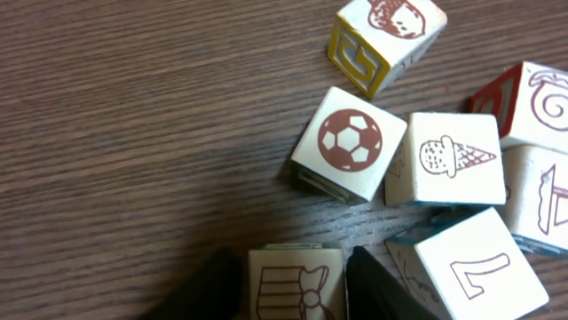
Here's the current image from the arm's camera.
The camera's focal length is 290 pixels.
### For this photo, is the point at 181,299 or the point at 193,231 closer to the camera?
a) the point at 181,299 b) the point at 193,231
a

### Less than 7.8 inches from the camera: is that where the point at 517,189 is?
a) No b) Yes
b

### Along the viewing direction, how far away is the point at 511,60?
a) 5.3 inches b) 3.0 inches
a

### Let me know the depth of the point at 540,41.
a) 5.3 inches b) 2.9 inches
a

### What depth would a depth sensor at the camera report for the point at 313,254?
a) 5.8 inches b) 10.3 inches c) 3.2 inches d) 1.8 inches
c

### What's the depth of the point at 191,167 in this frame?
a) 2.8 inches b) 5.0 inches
b

